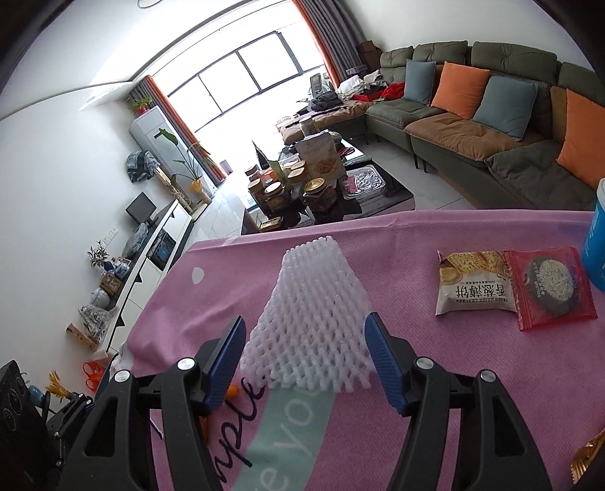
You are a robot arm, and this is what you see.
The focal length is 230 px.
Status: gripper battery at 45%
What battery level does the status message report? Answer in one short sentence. The gripper battery is at 45%.
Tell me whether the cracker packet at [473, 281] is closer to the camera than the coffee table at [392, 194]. yes
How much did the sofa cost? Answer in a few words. Can't tell from the photo
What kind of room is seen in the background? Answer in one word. Lounge
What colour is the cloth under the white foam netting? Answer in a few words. Pinkish purple
